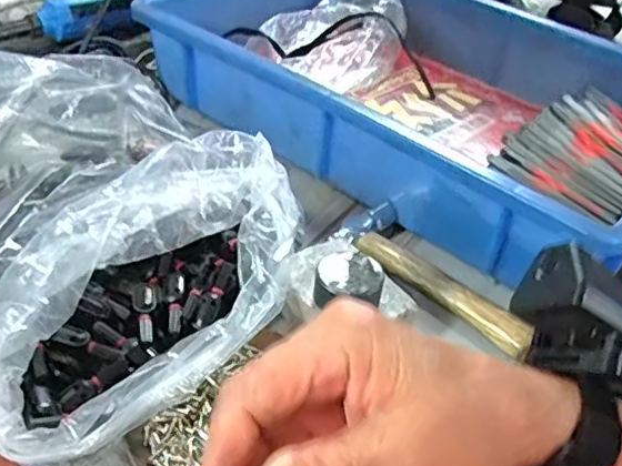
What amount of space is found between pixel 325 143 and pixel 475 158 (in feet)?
0.537

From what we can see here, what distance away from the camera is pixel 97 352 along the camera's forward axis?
1.091 ft

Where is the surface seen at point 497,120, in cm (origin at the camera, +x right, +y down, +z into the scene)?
(17.6, -10.3, 63.1)

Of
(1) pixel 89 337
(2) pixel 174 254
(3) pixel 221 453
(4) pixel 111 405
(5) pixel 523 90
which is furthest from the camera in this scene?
(5) pixel 523 90

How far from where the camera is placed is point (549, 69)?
628 millimetres

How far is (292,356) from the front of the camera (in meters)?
0.196

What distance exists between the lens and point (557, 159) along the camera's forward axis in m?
0.518

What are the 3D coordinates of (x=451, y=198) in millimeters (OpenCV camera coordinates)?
(92, -21, 428)

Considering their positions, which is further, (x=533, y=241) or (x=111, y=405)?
(x=533, y=241)

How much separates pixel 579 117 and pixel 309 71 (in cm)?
24.8

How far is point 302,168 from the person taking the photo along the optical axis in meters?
0.524

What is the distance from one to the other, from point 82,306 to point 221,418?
18.4 cm

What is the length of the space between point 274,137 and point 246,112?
0.101 ft

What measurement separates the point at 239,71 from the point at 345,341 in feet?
1.159

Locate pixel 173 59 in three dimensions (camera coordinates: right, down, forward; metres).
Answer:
(-0.114, -0.141, 0.561)

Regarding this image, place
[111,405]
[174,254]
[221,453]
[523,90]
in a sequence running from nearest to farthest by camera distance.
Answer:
[221,453] → [111,405] → [174,254] → [523,90]

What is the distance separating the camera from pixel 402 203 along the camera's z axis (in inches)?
18.28

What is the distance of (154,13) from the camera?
0.544m

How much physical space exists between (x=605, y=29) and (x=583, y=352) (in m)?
0.733

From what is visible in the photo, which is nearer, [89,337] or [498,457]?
[498,457]

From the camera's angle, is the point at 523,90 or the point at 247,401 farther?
the point at 523,90

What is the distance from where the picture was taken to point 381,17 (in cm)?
67.6

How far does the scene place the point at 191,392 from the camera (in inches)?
12.55
